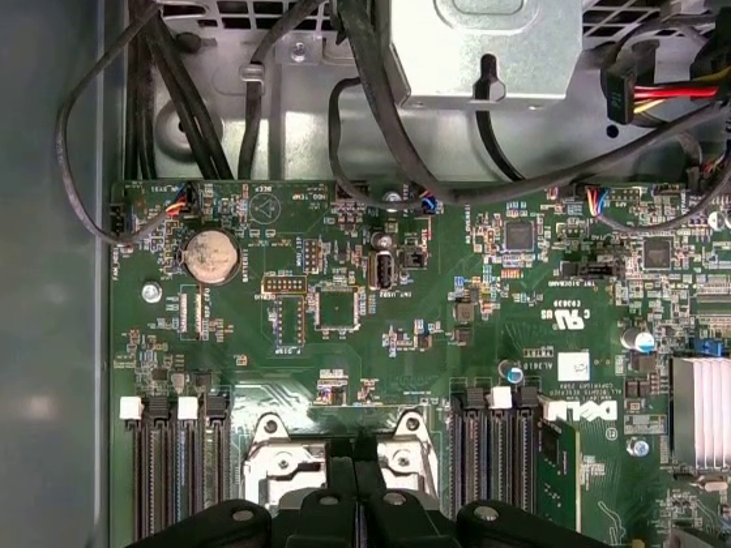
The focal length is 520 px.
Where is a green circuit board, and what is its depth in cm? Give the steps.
Position in the image: (334, 335)
Edge pixels: (111, 363), (667, 364)
Apparent span = sqrt((667 - 111)^2 + (364 - 363)^2) = 556 px
Actual span: about 22.4 cm
Depth = focal length * actual span / apparent span = 520 * 22.4 / 556 = 20.9 cm
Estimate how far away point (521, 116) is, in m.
0.223
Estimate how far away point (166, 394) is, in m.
0.200
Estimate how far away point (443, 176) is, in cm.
22.1
